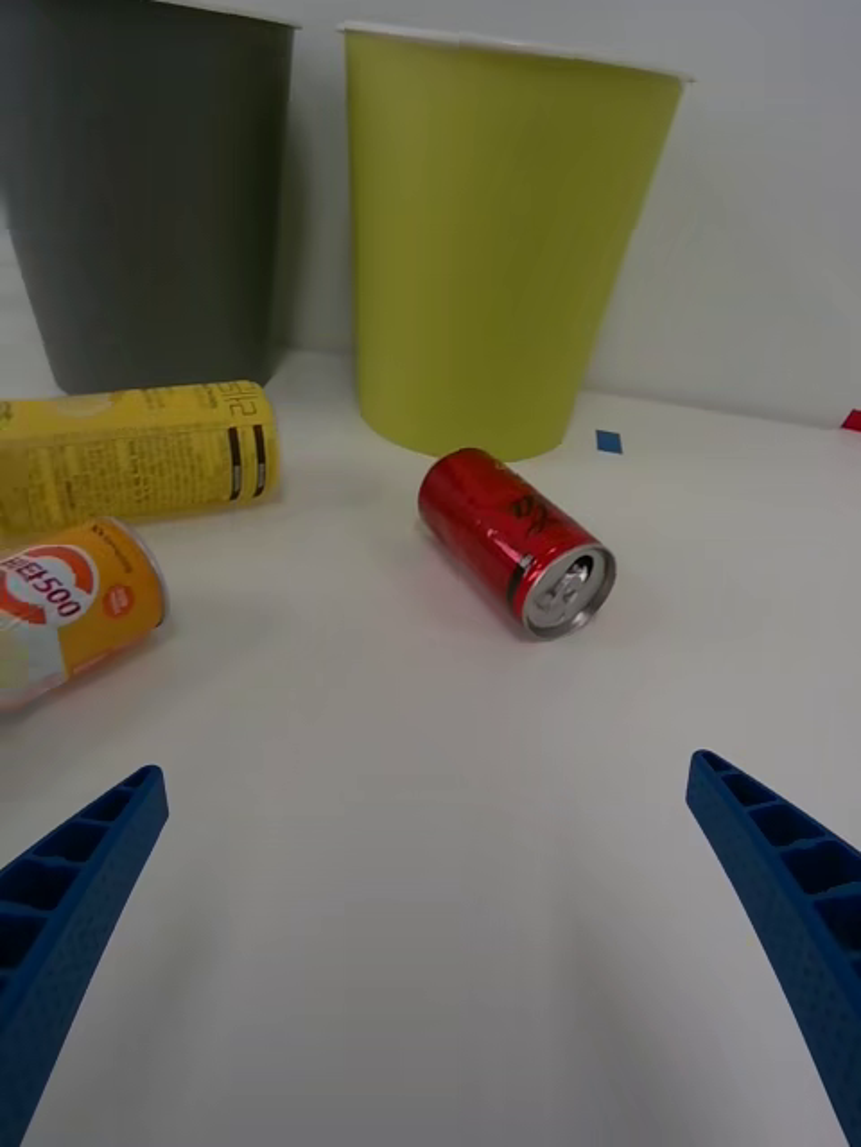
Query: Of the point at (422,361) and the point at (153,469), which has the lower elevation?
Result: The point at (153,469)
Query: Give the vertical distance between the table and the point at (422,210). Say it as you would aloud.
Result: Fifteen centimetres
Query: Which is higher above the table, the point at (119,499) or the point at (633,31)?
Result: The point at (633,31)
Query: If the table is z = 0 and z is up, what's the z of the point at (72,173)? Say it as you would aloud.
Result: Fifteen centimetres
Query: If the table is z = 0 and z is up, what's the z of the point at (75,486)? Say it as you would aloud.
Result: Four centimetres
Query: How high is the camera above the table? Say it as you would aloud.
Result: Twenty-one centimetres
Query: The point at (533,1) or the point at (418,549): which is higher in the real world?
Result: The point at (533,1)
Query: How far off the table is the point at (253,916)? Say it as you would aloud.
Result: Zero centimetres
